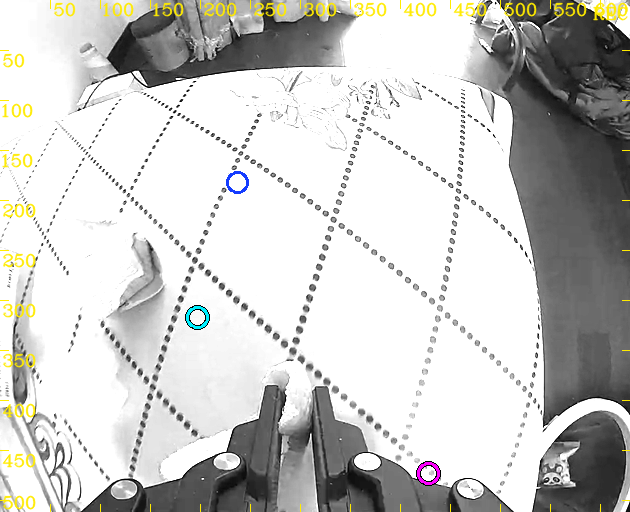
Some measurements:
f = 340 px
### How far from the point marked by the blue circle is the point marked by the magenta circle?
Around 162 mm

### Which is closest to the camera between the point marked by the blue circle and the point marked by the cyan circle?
The point marked by the cyan circle

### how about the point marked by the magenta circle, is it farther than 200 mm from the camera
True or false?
False

